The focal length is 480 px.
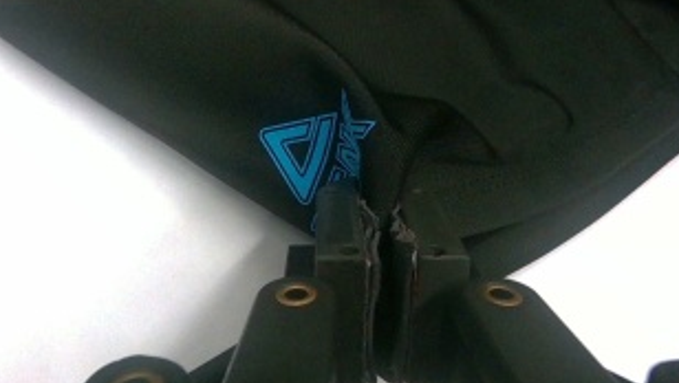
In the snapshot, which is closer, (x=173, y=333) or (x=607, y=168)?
(x=173, y=333)

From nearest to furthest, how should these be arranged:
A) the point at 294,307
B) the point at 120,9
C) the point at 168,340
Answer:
1. the point at 294,307
2. the point at 168,340
3. the point at 120,9

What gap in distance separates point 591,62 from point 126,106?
5.73 inches

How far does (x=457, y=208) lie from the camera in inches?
4.70

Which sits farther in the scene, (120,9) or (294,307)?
(120,9)

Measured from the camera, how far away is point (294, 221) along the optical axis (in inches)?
4.43

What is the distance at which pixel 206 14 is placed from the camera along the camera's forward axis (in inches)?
5.27

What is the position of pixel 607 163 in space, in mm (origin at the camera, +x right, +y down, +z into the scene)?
(80, -8, 145)

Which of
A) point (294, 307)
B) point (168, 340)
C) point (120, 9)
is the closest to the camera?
point (294, 307)

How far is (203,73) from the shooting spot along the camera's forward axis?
128 mm

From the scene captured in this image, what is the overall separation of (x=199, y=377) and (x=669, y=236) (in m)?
0.140

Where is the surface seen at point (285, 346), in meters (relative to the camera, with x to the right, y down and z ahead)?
(-0.007, 0.020, 0.061)

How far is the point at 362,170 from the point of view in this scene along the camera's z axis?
4.49 inches

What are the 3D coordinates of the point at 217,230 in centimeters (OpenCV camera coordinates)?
(-3.3, 1.0, 12.8)

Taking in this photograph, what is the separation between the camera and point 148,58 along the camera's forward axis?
0.431 feet

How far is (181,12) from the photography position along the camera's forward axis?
0.134 metres

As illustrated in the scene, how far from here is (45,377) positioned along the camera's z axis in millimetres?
108

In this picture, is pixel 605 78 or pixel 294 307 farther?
pixel 605 78

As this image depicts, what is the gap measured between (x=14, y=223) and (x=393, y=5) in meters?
0.133

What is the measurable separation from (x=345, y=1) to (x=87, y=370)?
135 mm

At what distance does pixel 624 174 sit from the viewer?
14.6 cm
